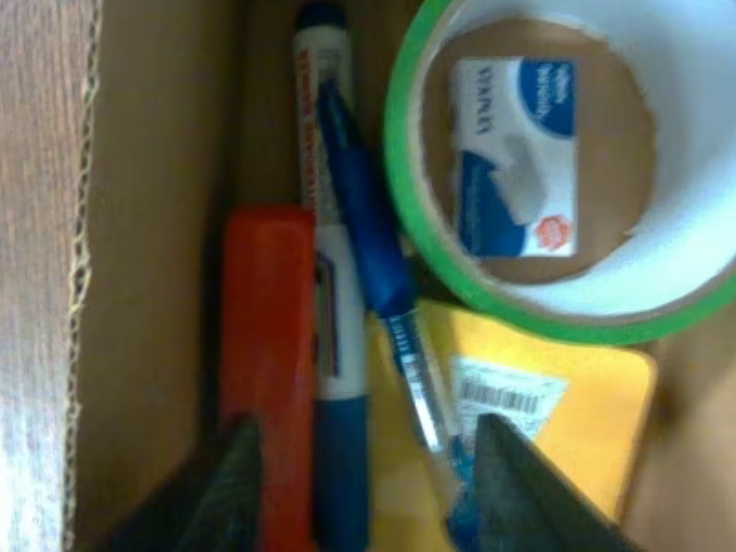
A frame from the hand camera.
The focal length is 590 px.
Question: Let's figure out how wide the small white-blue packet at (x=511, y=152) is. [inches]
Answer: roughly 1.2 in

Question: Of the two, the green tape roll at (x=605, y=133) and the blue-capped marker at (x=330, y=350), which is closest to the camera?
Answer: the blue-capped marker

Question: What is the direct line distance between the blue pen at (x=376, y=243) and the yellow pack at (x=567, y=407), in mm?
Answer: roughly 69 mm

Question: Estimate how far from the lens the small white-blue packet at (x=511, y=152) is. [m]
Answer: roughly 0.152 m

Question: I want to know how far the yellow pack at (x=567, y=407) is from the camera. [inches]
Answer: roughly 6.2 in

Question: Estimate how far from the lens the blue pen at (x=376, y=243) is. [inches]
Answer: roughly 5.6 in

